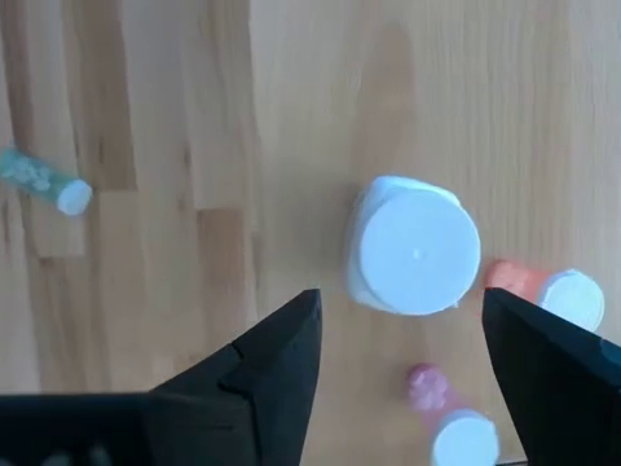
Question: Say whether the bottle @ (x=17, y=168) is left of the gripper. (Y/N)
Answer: Y

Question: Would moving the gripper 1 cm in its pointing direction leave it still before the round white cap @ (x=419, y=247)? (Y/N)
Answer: Y

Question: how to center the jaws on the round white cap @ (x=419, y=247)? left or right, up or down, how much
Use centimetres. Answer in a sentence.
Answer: Move 0.5 cm right and 0.6 cm up to align with the round white cap @ (x=419, y=247).

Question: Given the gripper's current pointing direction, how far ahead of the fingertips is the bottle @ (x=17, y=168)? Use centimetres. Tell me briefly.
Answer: 21.7 cm or so.

